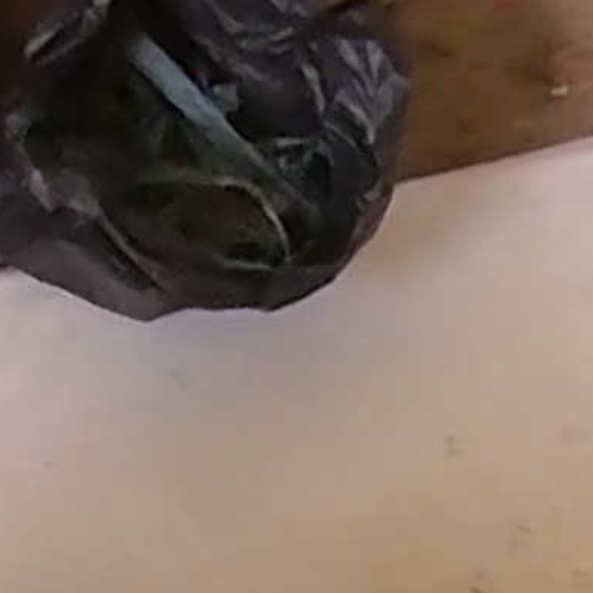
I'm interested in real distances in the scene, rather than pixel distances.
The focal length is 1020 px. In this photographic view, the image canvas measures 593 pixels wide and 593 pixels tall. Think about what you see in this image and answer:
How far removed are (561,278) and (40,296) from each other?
27.2 centimetres

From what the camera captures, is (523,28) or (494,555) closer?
(494,555)

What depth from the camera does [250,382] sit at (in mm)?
506

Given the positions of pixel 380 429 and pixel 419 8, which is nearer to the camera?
pixel 380 429

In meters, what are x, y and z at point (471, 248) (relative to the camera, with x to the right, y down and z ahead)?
(0.092, -0.025, 0.543)

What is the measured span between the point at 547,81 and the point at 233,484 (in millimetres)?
307

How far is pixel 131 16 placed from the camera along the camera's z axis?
495 millimetres

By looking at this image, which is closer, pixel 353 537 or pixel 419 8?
pixel 353 537

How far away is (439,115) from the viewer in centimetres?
60.6

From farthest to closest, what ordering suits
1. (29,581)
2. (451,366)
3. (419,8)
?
(419,8), (451,366), (29,581)

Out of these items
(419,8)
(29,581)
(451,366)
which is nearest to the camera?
(29,581)

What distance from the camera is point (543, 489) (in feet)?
1.68

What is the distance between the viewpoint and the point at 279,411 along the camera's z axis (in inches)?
19.78

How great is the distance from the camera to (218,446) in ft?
1.63

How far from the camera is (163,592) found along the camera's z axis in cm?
47.8

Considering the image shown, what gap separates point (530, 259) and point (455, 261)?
0.04 metres

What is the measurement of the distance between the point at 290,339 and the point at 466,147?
17.9 centimetres

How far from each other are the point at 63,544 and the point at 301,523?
4.51 inches

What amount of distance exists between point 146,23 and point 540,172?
225 mm

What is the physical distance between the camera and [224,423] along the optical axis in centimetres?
50.0

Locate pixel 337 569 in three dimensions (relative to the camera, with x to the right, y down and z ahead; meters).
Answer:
(0.020, 0.131, 0.487)

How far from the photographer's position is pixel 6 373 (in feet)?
1.62

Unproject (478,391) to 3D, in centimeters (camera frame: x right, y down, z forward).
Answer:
(9.2, 4.8, 52.2)
